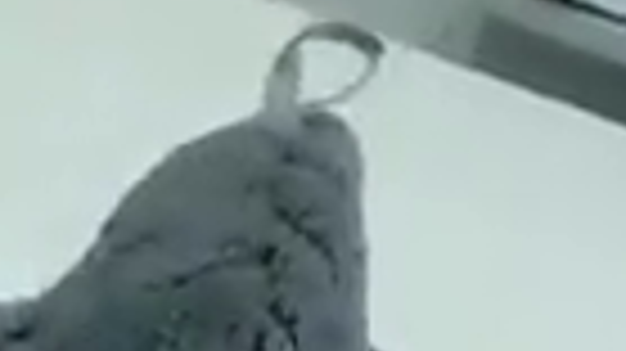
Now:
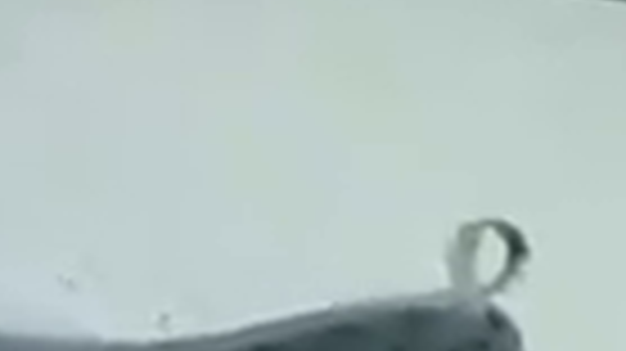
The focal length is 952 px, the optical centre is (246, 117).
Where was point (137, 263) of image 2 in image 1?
out of view
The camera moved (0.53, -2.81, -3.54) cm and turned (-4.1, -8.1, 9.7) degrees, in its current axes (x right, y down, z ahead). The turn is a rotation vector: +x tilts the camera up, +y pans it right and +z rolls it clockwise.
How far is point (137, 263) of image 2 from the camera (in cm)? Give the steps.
In image 1: out of view, so can't triangulate
Depth ≈ 37.9 cm
